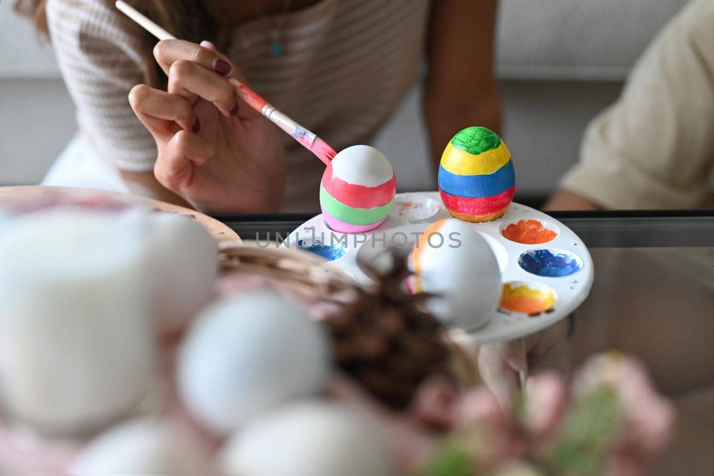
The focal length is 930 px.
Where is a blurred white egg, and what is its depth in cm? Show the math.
Position in the image: (249, 358)
Edge pixels: (180, 394), (319, 324)
Apparent span = sqrt((319 - 180)^2 + (394 - 324)^2) = 156 px
Actual span: about 5.3 cm
Distance = focal length * actual span / apparent span = 930 * 5.3 / 156 = 31.6 cm
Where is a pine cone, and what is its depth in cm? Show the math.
Position in the image: (389, 337)
Edge pixels: (388, 251), (402, 408)
Apparent span = sqrt((402 - 388)^2 + (408 - 251)^2) = 158 px
Actual span: about 5.9 cm
Distance = focal length * actual span / apparent span = 930 * 5.9 / 158 = 34.7 cm
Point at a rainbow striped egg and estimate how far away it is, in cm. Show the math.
Position in the image: (476, 175)
Edge pixels: (475, 127), (478, 222)
Apparent span = sqrt((478 - 475)^2 + (222 - 127)^2) = 95 px
Actual span: about 5.6 cm
Distance = focal length * actual span / apparent span = 930 * 5.6 / 95 = 54.8 cm
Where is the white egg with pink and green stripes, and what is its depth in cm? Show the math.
Position in the image: (357, 190)
Edge pixels: (343, 232), (371, 147)
Apparent span = sqrt((371 - 343)^2 + (232 - 147)^2) = 89 px
Actual span: about 5.2 cm
Distance = focal length * actual span / apparent span = 930 * 5.2 / 89 = 54.3 cm
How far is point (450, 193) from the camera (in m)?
0.556
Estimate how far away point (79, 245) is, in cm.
32.9
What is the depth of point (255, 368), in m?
0.313
